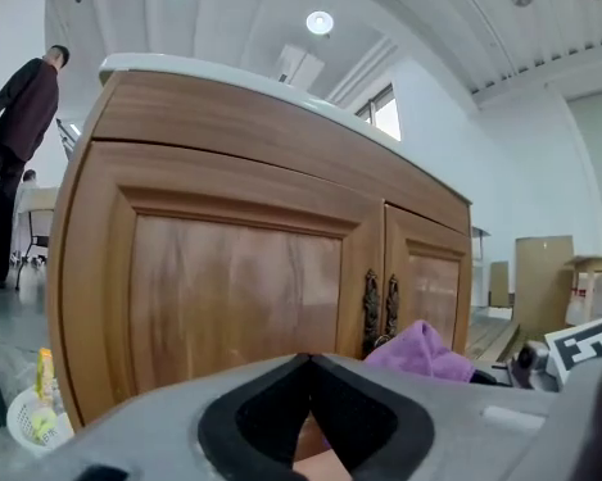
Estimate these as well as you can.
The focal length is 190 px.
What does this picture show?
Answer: A low, wide-angle view of a brown wooden cabinet with two paneled doors, seen from just behind a dark gripper in a bright white room.
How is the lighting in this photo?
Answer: The room is brightly lit, with a round ceiling light and daylight from a high window.
How far is the spot at (372, 304) from where the picture was taken in millimeters?
Answer: 176 mm
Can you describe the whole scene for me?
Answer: A wooden cabinet with a pale top and ornate dark handles fills the middle of the view, with a purple cloth near the handles and black gripper jaws in front. On the left, a person in dark clothes stands facing away, near a white basket holding colorful items. On the right are brown boards against a white wall and a black-and-white patterned panel.
Given the cloth at (424, 352) and the spot at (385, 225), return the one closer to the camera.
Answer: the cloth at (424, 352)
